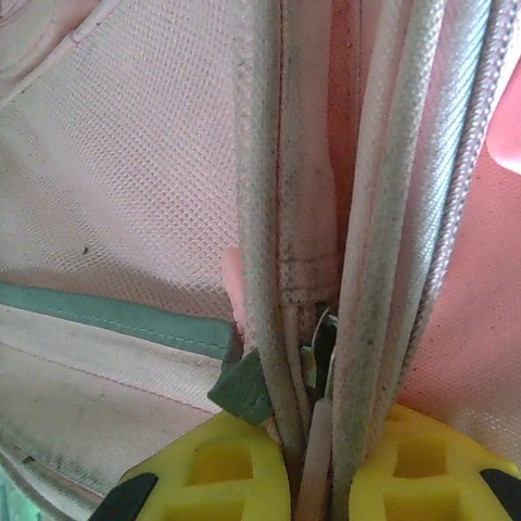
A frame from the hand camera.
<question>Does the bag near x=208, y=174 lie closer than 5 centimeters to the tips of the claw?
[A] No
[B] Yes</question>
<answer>A</answer>
